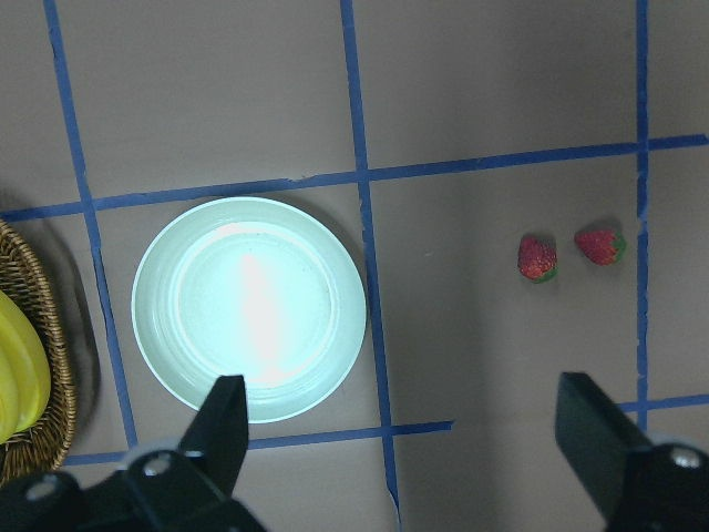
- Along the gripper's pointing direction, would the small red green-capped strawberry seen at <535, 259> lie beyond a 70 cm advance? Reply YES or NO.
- NO.
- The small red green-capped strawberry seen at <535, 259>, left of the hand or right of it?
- For the small red green-capped strawberry seen at <535, 259>, it's right.
